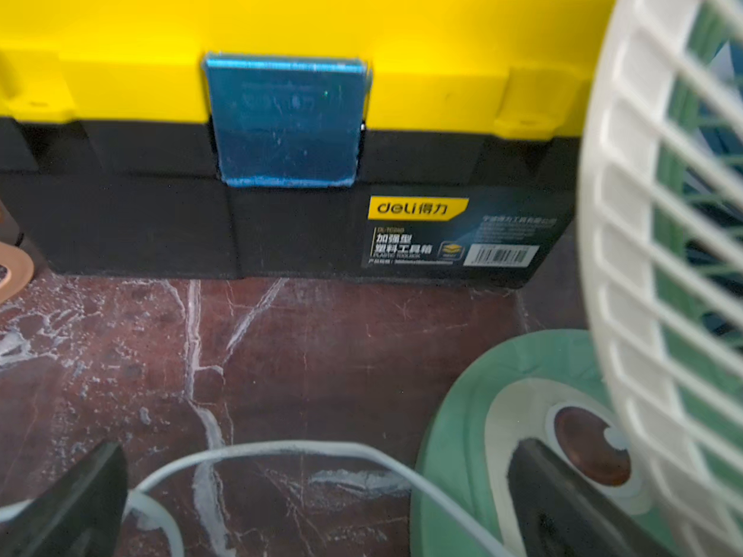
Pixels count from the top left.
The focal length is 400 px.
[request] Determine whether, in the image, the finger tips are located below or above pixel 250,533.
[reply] above
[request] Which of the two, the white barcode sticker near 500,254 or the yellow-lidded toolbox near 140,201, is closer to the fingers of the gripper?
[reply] the yellow-lidded toolbox
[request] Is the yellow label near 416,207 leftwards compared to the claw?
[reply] no
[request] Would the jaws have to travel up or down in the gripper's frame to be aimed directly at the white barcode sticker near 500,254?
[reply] down
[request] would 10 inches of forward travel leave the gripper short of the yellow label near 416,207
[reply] no
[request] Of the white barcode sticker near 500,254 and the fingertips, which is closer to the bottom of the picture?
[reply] the fingertips
